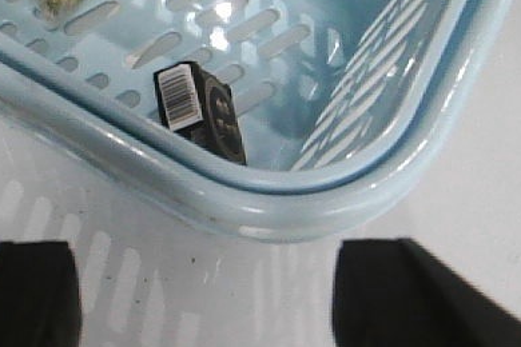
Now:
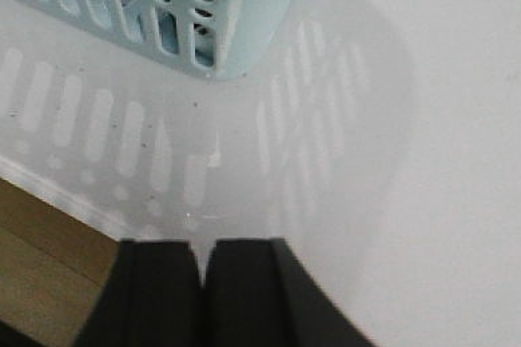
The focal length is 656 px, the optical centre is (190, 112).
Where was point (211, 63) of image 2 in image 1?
hidden
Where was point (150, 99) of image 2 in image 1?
[148, 248]
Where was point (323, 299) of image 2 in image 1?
on the gripper
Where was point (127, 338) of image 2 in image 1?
on the gripper
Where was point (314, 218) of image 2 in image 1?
out of view
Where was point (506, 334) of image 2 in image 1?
out of view
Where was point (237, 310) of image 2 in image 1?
on the gripper
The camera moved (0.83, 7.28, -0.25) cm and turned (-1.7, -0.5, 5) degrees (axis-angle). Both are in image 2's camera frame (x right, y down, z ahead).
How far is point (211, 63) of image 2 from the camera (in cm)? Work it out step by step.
In image 1: hidden, so can't triangulate
Depth by eye ~ 34.4 cm
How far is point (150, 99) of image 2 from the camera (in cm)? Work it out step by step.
In image 1: (148, 248)
Lens distortion: small
Without the rotation = (148, 248) rotated by (1.7, 0.5, -5) degrees = (165, 231)
Parallax in y = 231 - 99 = 132 px
Pixels from centre = 231 - 112 = 119 px
Depth = (focal length * move down - pixels from centre * move ahead) / parallax = (656 * 7.28 - 119 * (-0.25)) / 132 = (4775.68 - (-29.75)) / 132 = 4805.43 / 132 = 36.4 cm
